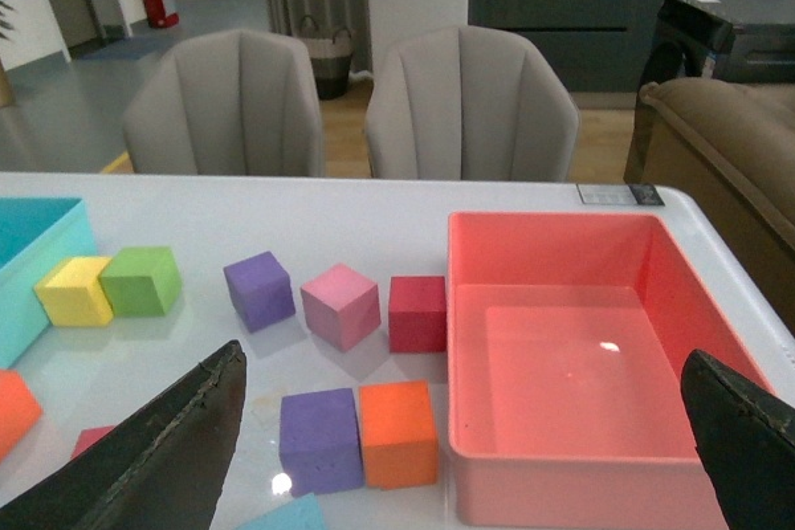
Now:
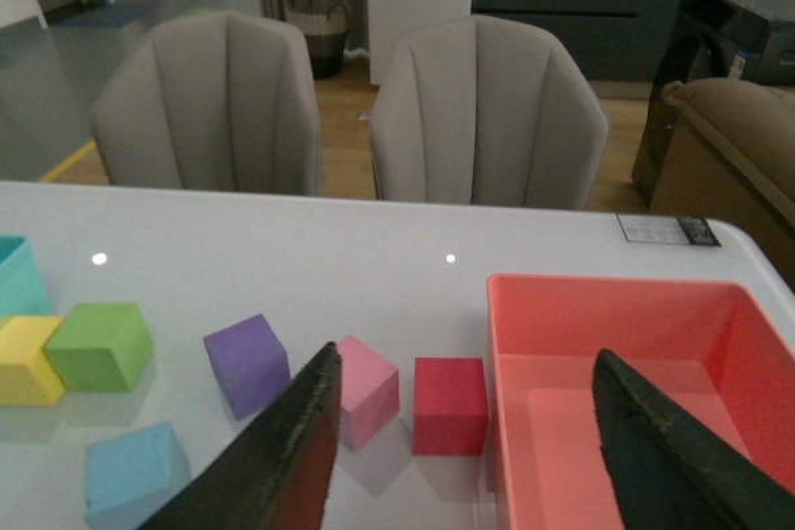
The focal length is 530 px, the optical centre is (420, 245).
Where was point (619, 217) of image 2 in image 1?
[578, 186]
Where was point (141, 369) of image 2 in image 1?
[173, 300]
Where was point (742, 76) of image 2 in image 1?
[713, 75]
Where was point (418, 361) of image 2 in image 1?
[393, 278]
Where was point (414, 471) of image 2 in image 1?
[391, 364]
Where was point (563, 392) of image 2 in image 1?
[514, 309]
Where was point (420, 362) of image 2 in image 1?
[395, 279]
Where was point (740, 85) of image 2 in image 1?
[707, 82]
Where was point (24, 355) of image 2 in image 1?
[84, 281]
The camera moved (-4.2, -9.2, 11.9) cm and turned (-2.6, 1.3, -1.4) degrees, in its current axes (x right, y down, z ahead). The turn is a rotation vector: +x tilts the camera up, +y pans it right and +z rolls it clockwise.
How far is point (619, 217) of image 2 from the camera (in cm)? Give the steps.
Same point in image 1: (578, 186)
Lens distortion: small
With the camera's turn undone = (578, 186) rotated by (2.6, -1.3, 1.4) degrees = (568, 166)
Disparity in x = 568 - 619 = -51 px
Pixels from centre = 568 - 420 = 148 px
Depth = (focal length · move right - pixels from centre · move ahead) / disparity = (530 · (-4.2) - 148 · 11.9) / (-51) = (-2226 - 1761.2) / (-51) = -3987.2 / (-51) = 78.2 cm
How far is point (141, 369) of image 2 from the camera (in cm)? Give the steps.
Same point in image 1: (173, 300)
Lens distortion: small
With the camera's turn undone = (173, 300) rotated by (2.6, -1.3, 1.4) degrees = (158, 270)
Disparity in y = 270 - 369 = -99 px
Pixels from centre = 270 - 245 = 25 px
Depth = (focal length · move down - pixels from centre · move ahead) / disparity = (530 · (-9.2) - 25 · 11.9) / (-99) = (-4876 - 297.5) / (-99) = -5173.5 / (-99) = 52.3 cm
